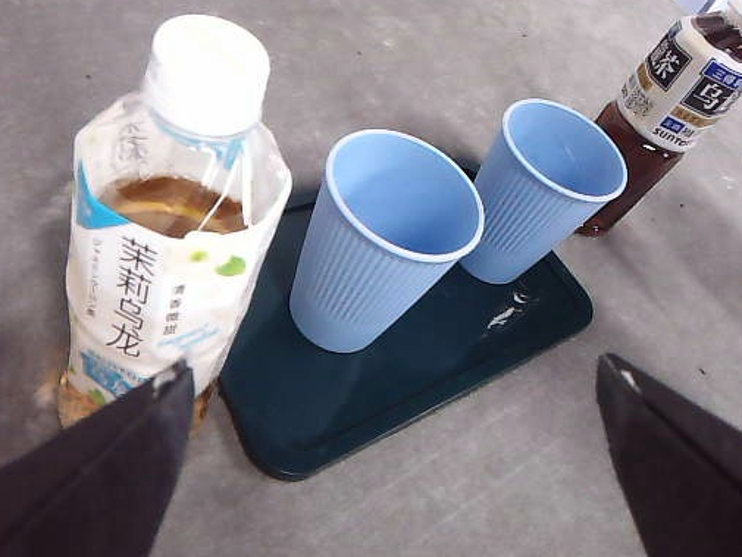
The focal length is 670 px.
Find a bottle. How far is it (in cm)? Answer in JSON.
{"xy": [701, 65], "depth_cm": 41.7}
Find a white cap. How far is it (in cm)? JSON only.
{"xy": [207, 65], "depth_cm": 17.4}
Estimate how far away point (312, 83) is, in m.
0.529
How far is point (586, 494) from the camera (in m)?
0.384
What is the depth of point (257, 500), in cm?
31.4
